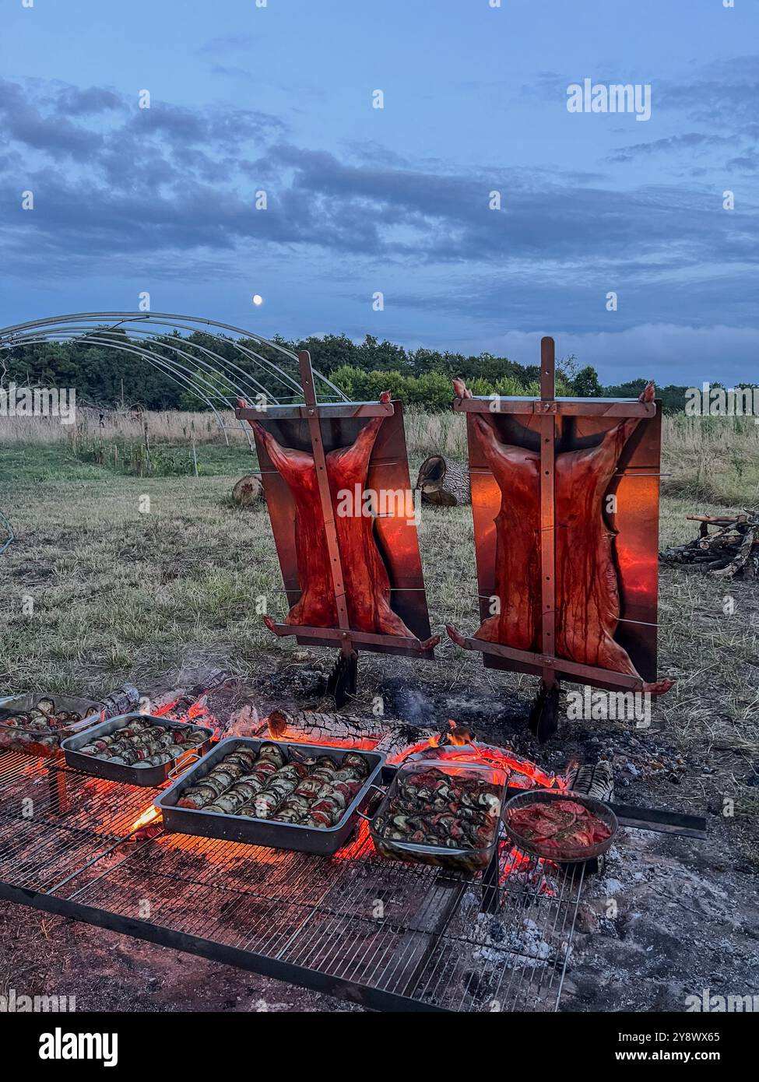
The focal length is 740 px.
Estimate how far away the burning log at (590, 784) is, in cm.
432.4
